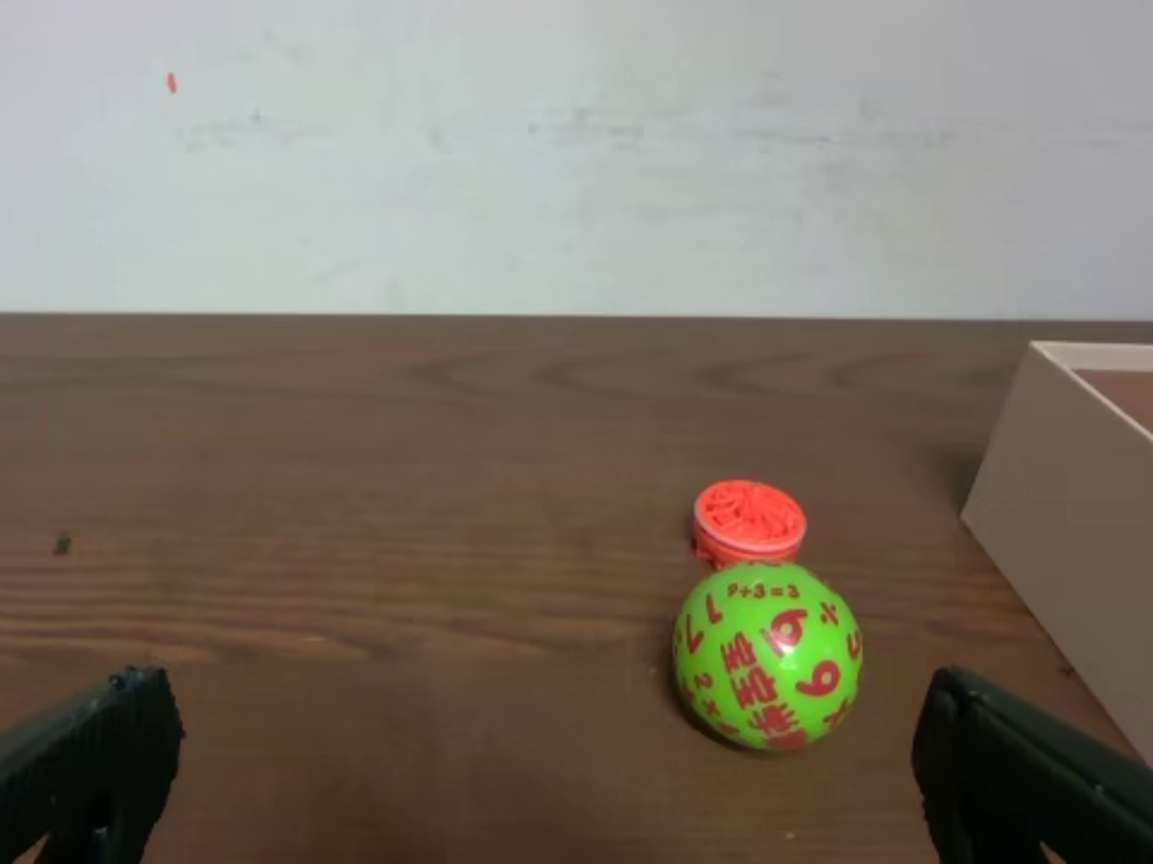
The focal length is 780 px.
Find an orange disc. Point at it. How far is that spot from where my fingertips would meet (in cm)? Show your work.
Where the fingertips would meet: at (527, 709), depth ≈ 9.5 cm
Orange disc: at (750, 517), depth ≈ 36.7 cm
Ahead = object depth − fingertip depth = 36.7 − 9.5 = 27.2 cm
Right of the fingertips ≈ 10.2 cm
Down from the fingertips ≈ 0.6 cm
Straight-line distance = √(ahead² + right² + down²) = √(27.2² + 10.2² + 0.6²) = 29.1 cm
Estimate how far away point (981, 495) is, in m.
0.390
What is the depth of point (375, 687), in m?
0.308
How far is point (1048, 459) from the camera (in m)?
0.340
